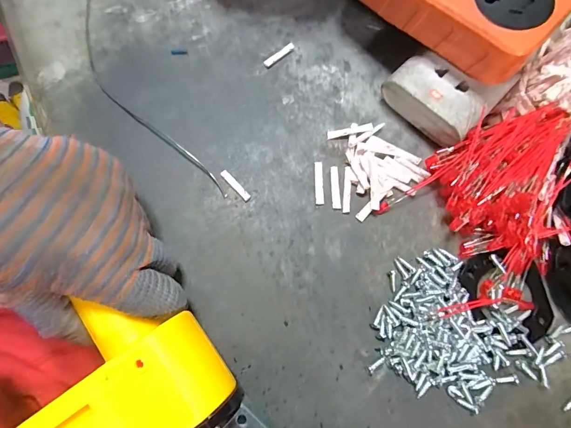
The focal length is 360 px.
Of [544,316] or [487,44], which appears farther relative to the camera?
[544,316]

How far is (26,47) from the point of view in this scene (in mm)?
262

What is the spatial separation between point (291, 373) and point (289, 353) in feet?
0.038

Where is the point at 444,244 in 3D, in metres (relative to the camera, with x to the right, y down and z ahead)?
(0.103, 0.020, 0.232)

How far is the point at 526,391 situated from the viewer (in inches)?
8.35

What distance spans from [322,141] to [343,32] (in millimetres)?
87

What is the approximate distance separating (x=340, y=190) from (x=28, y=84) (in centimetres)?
23.4

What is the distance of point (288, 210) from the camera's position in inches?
9.32

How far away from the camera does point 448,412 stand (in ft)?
0.681

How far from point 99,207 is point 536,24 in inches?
9.68

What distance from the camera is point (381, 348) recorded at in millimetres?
216

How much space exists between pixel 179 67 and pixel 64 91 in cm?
8.3

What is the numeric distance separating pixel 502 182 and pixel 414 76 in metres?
0.085

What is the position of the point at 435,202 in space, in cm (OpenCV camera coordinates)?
(10.0, -0.8, 23.9)

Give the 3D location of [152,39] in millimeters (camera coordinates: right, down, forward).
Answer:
(-98, -129, 265)

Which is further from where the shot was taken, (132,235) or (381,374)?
(381,374)

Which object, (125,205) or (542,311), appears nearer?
(125,205)

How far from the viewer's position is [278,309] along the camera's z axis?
8.84 inches

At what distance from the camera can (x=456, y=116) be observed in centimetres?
22.1

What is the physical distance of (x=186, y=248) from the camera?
23.1cm

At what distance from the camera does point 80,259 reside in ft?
0.512
